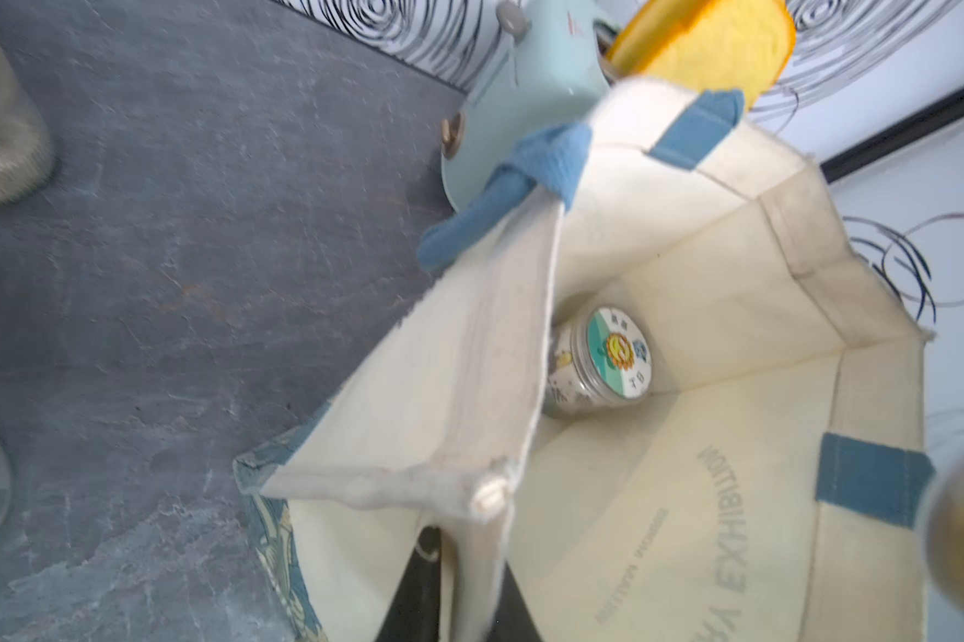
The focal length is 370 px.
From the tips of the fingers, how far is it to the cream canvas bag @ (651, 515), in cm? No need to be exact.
My estimate: 21 centimetres.
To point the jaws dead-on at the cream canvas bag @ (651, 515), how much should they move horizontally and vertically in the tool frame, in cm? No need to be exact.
Go 13 centimetres to the right and 12 centimetres down.
